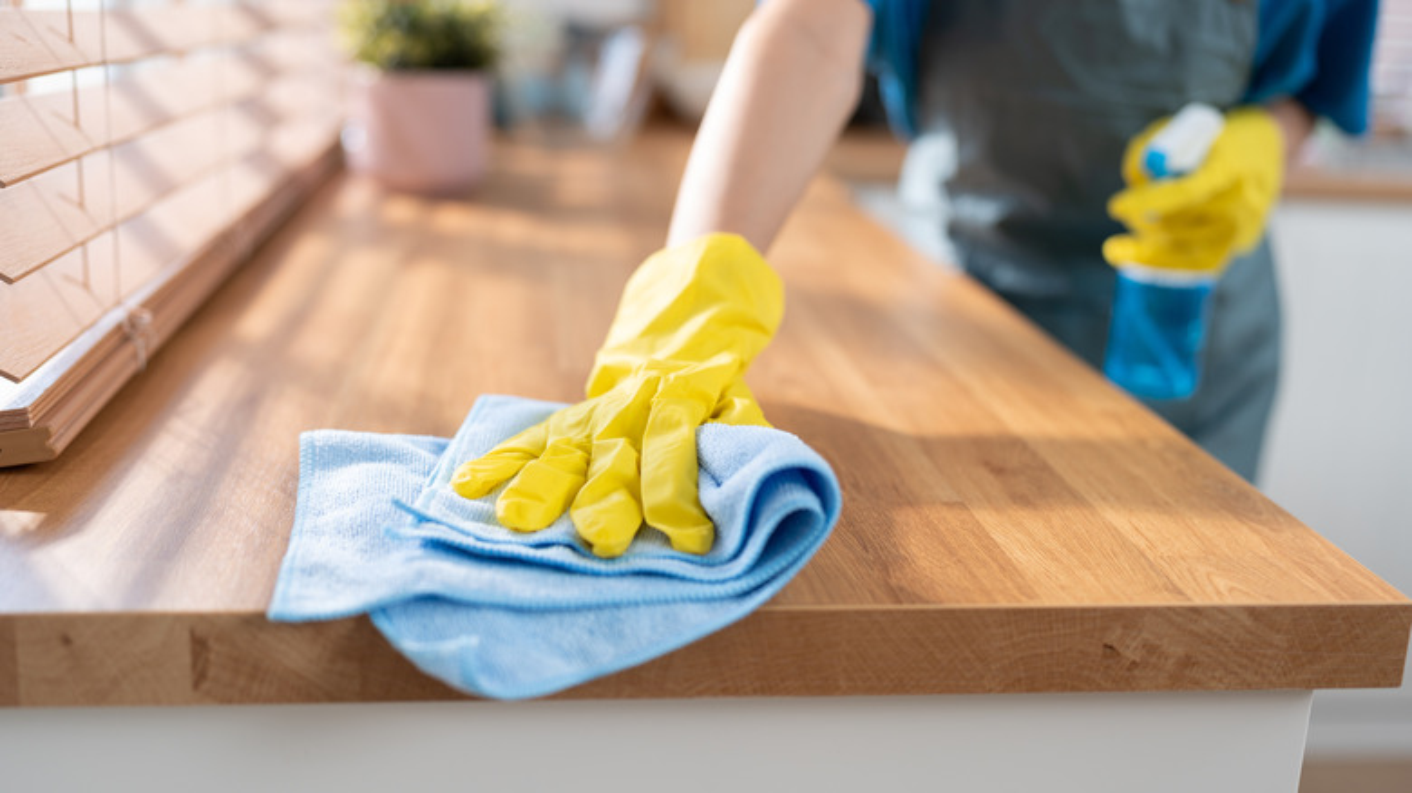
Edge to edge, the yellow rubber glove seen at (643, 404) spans 0.11 metres.
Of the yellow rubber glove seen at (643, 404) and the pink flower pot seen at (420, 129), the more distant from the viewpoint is the pink flower pot.
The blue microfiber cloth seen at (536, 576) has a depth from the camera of 0.95 metres.
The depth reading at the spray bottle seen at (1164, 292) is 1.57 metres.
